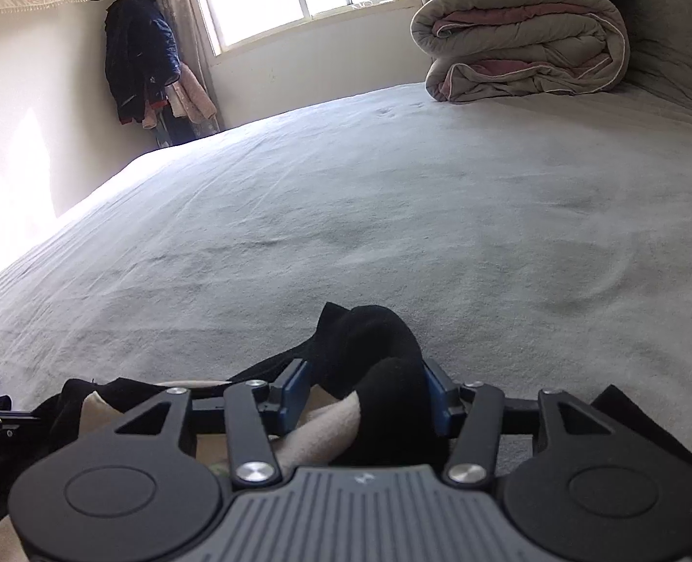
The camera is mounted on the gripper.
* **range to the spot at (553, 101):** 20.9 inches
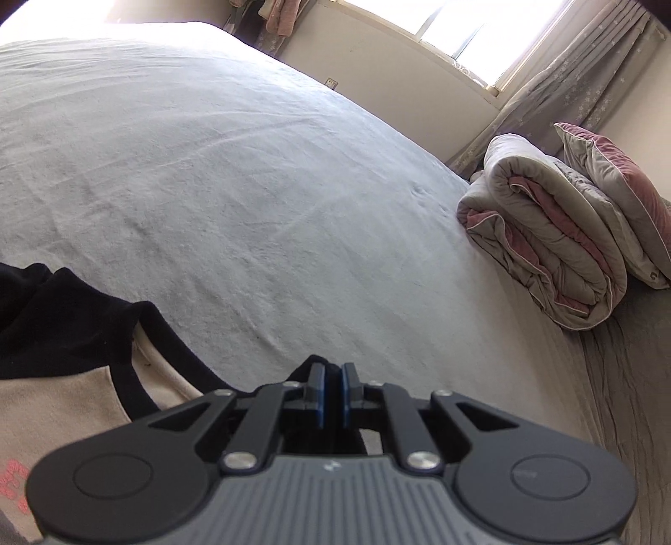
* **range to the spot at (526, 253):** 24.8 inches
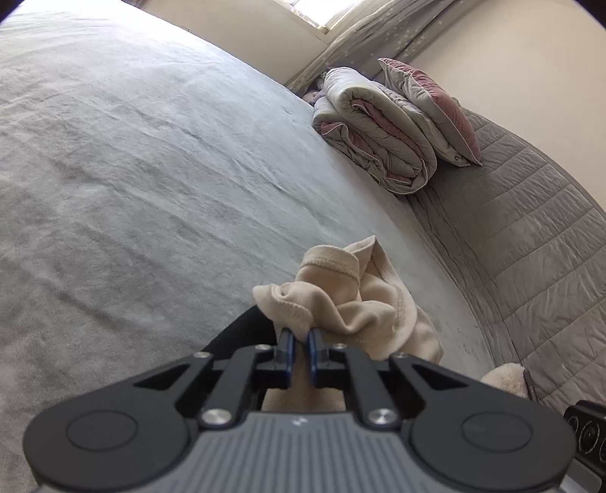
* **range to the spot at (510, 219):** 31.2 inches
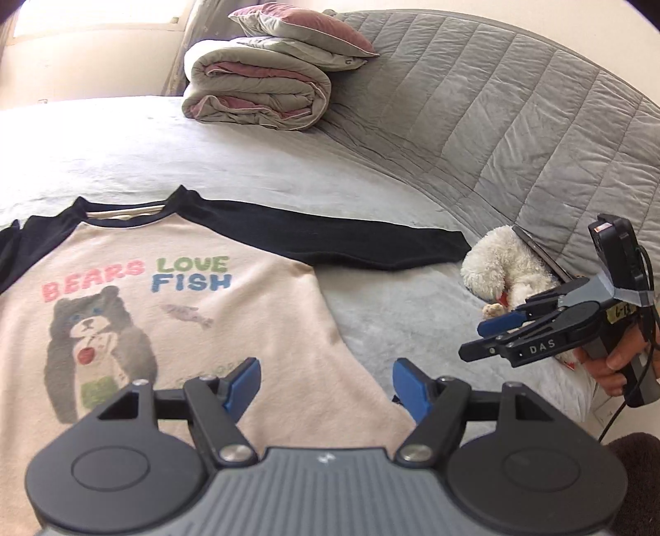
* **range to the spot at (100, 218):** 11.9 inches
